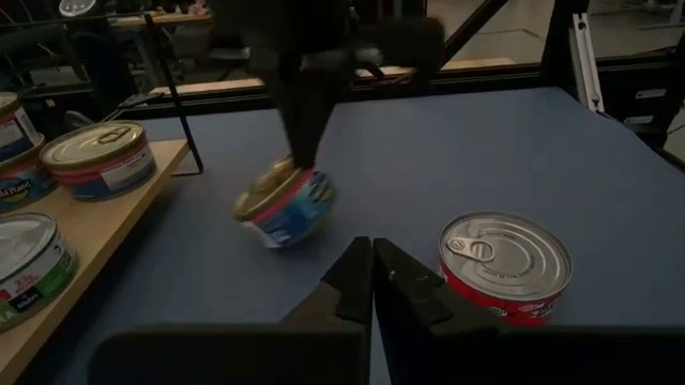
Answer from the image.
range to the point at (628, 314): 23 centimeters
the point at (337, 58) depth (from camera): 23 centimeters
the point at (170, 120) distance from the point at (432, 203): 47 centimeters
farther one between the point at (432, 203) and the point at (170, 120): the point at (170, 120)
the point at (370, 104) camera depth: 57 centimeters
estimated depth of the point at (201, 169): 43 centimeters
